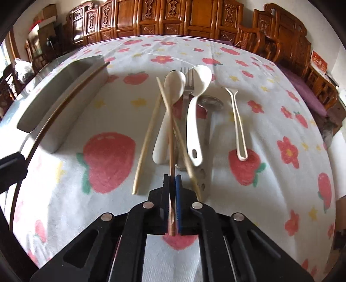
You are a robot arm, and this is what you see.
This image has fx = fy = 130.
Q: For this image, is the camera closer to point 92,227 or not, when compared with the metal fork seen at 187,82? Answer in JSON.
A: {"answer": true}
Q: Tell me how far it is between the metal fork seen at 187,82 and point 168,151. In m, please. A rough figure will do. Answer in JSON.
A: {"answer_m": 0.13}
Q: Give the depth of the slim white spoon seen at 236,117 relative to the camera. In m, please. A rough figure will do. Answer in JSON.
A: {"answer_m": 0.17}
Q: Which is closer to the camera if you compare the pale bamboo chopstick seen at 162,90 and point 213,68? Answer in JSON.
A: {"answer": "pale bamboo chopstick seen at 162,90"}
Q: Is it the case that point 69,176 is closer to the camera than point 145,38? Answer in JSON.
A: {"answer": true}
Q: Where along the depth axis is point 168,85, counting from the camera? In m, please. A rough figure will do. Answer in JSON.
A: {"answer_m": 0.19}
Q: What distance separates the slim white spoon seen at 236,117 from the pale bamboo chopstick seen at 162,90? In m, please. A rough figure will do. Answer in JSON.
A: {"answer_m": 0.11}
